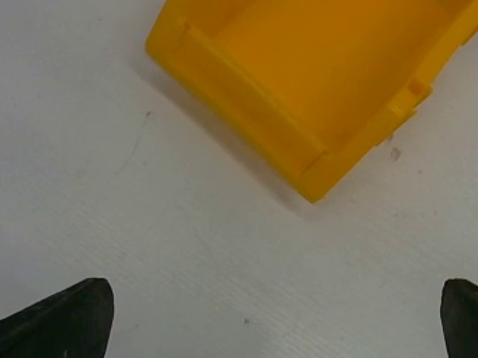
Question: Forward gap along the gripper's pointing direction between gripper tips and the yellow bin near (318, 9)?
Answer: The yellow bin near (318, 9): 242 mm.

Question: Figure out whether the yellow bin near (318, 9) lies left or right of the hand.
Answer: Confirmed: right.

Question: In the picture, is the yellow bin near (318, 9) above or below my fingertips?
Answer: In the picture, the yellow bin near (318, 9) is above the fingertips.

